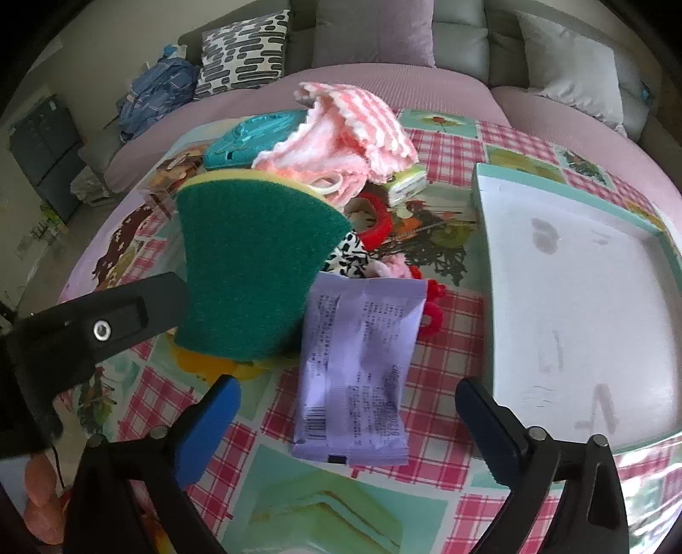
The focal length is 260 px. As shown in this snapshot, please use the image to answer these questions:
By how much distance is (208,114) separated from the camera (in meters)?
0.584

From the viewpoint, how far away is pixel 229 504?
4.40 inches

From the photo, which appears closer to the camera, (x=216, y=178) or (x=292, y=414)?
(x=216, y=178)

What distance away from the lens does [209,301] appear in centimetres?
11.0

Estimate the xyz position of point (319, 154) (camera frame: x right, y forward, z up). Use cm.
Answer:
(-1.7, 14.5, 9.1)

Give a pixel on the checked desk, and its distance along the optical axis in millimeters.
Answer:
[448,324], 158 millimeters

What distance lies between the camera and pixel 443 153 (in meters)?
0.255

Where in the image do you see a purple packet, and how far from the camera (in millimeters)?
[358,369], 130 millimeters

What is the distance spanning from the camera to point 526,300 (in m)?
0.154

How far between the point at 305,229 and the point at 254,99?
0.705 metres

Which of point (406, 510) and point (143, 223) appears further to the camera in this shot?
point (143, 223)

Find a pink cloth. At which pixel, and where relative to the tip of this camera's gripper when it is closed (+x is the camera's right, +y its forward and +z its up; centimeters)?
[341, 132], offset (-0.4, 2.1, 14.9)

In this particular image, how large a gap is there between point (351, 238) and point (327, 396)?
0.316 feet

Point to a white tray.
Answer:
[597,307]

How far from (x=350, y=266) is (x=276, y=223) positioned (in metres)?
0.067

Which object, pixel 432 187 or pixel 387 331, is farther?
pixel 432 187

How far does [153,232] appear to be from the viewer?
0.266 meters

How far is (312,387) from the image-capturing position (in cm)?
12.5

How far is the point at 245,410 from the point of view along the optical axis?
0.146 meters

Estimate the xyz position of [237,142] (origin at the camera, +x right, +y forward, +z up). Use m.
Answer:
(-0.079, 0.153, 0.115)

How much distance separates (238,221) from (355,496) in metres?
0.147

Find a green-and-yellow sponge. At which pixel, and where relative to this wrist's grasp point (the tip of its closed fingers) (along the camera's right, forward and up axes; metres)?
(252,269), offset (-0.041, -0.022, 0.050)
